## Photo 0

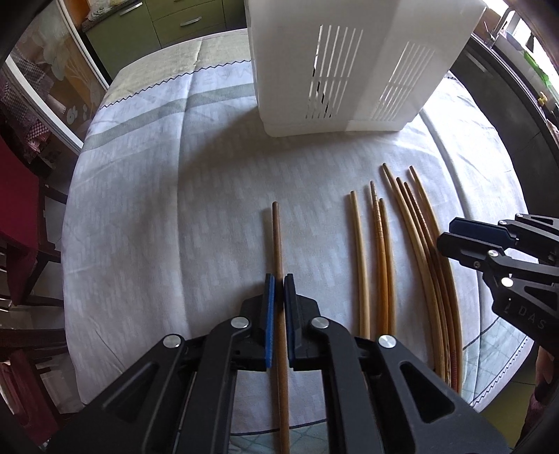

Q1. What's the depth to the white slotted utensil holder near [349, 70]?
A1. Looks like 95mm.

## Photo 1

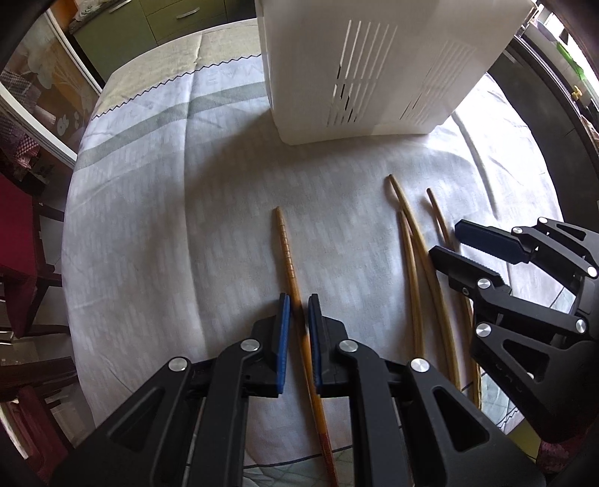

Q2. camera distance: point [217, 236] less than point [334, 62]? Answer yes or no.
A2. no

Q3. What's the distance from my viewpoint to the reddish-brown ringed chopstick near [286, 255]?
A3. About 133mm.

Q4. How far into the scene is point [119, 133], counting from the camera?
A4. Around 151mm.

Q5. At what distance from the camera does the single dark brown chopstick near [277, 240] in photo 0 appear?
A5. The camera is 132mm from the single dark brown chopstick near [277, 240] in photo 0.

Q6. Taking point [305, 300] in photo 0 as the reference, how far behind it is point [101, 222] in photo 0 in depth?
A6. Close to 41mm.

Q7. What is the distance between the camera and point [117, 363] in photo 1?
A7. Around 114mm.

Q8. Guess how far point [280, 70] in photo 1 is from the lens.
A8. That's 82mm.

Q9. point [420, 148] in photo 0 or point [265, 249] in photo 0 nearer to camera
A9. It's point [265, 249] in photo 0.

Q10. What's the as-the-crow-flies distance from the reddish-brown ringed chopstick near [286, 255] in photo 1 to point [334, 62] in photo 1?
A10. Estimated: 106mm.

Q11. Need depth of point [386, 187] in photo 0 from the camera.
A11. I'd estimate 147mm.

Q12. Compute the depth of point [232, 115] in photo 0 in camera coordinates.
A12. About 163mm.

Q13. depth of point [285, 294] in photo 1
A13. 121mm.

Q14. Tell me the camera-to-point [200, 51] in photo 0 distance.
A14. That's 201mm.

